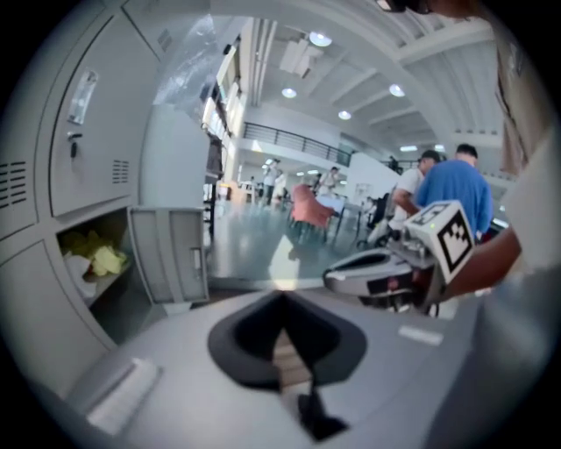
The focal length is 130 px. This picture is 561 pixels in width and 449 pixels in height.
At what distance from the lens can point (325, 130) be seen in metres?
5.54

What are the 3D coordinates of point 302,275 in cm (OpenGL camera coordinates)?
(22.7, -53.5, -134.7)

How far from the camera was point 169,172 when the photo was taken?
414 millimetres

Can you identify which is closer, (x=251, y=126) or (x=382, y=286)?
(x=382, y=286)

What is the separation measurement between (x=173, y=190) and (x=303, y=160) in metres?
6.33

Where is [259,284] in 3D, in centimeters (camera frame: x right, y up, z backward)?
(-18.9, -51.9, -109.8)

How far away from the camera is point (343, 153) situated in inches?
236.15

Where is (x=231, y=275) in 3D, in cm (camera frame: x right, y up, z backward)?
(-45.1, -45.9, -112.3)

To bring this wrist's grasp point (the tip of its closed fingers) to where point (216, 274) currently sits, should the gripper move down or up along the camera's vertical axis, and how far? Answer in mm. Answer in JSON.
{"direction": "down", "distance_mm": 390}

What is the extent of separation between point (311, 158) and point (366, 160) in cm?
273.0

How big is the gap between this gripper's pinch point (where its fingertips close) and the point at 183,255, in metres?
0.49

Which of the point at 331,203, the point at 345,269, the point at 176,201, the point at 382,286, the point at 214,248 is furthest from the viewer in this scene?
the point at 331,203

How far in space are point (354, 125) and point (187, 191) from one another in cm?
783.1

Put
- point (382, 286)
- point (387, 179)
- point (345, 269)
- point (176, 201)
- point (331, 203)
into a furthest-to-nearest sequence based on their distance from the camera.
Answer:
1. point (387, 179)
2. point (331, 203)
3. point (176, 201)
4. point (345, 269)
5. point (382, 286)

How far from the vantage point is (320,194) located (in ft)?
12.16

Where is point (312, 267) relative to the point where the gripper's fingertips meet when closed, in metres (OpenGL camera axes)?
(0.371, -0.466, -1.444)

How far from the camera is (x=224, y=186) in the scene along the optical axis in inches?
170.02

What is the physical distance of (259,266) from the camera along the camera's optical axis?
4.519 feet

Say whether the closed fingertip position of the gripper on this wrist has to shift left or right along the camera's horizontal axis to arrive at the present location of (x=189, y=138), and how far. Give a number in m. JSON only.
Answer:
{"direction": "left", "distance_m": 0.446}

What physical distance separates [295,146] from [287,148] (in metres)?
0.39

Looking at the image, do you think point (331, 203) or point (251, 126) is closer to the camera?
point (331, 203)

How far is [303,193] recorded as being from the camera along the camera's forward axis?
207.4 cm

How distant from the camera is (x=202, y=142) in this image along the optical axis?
63.6 cm

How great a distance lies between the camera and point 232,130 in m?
4.03

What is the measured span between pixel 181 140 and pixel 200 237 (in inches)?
16.93

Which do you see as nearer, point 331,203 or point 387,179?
point 331,203

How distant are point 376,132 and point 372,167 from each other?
91.93 inches
